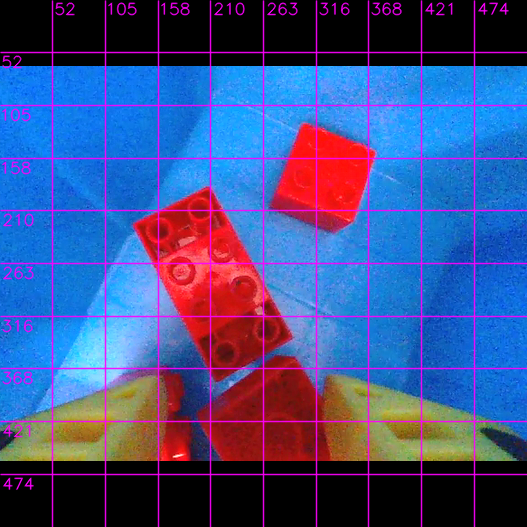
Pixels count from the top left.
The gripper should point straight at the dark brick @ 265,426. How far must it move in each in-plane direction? 0.006 metres to the right, then 0.011 metres down.
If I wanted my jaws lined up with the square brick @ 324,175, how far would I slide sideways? 0.031 metres to the right.
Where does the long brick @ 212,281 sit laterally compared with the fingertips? 0.011 metres to the left.
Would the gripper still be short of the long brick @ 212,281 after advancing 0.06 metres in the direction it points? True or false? False.
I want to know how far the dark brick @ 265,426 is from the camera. 0.097 metres.
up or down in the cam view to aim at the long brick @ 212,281 Up.
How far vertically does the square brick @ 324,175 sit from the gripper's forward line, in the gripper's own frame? 0.042 metres up.
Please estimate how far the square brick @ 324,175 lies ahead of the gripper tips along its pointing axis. 0.068 metres.
